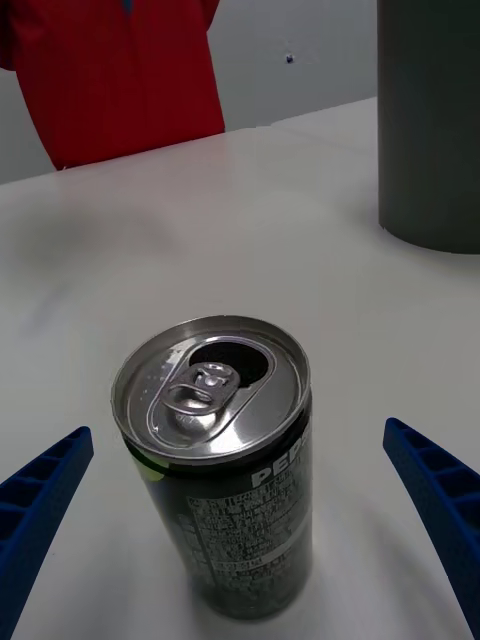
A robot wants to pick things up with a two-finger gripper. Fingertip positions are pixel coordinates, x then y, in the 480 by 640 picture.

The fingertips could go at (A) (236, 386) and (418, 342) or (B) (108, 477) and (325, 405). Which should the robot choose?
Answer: B

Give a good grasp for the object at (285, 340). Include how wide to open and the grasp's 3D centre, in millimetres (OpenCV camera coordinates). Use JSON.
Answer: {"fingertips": [[100, 469], [338, 415]], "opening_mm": 75, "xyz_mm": [-4, 37, 120]}

